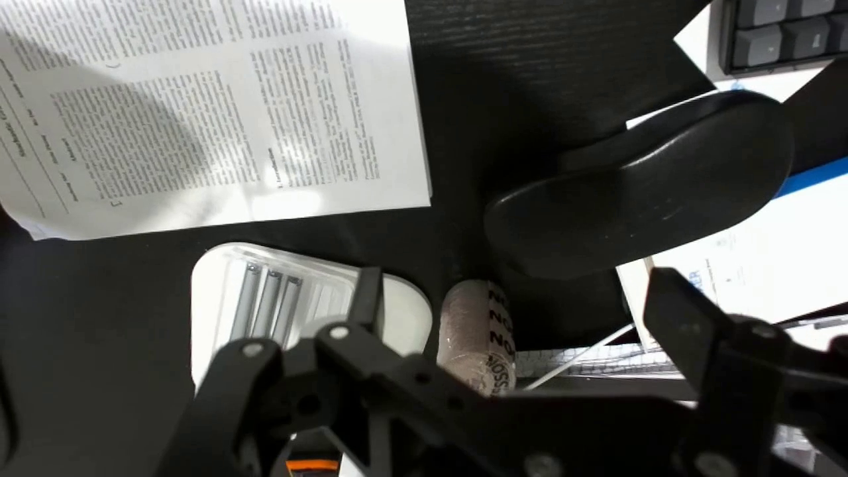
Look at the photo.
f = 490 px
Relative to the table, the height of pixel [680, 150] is forty-one millimetres.
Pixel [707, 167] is forty millimetres above the table.
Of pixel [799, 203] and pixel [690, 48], pixel [799, 203] is higher.
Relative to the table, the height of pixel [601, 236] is forty-two millimetres.
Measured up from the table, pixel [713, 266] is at twenty-six millimetres.
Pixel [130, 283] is zero millimetres above the table.
